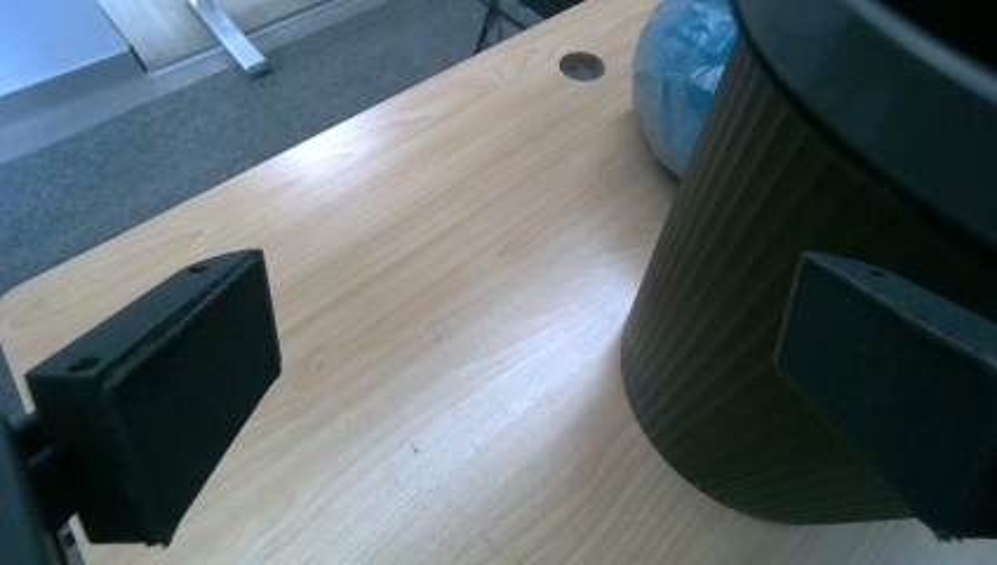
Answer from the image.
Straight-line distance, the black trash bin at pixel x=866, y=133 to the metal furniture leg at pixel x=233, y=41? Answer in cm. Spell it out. one hundred seventy-six centimetres
